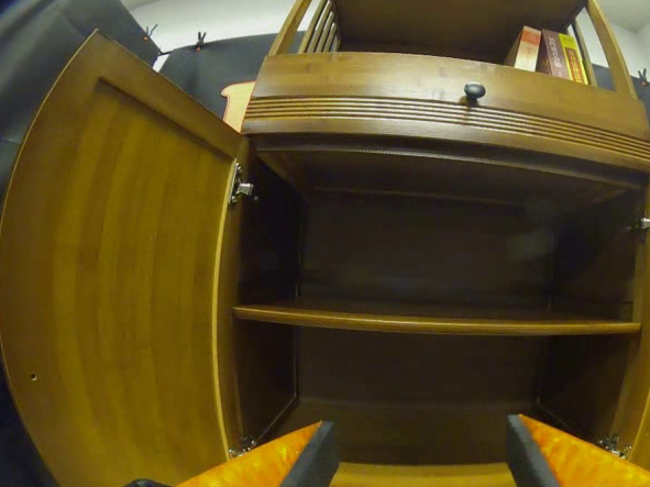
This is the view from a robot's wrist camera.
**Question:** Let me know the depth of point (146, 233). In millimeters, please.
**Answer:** Roughly 275 millimeters

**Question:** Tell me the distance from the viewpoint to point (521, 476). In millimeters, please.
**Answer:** Roughly 87 millimeters

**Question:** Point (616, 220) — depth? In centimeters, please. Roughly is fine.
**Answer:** Roughly 41 centimeters

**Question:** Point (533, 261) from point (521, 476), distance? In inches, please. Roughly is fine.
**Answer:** Roughly 29 inches

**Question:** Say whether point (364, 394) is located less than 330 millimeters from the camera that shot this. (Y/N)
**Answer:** N

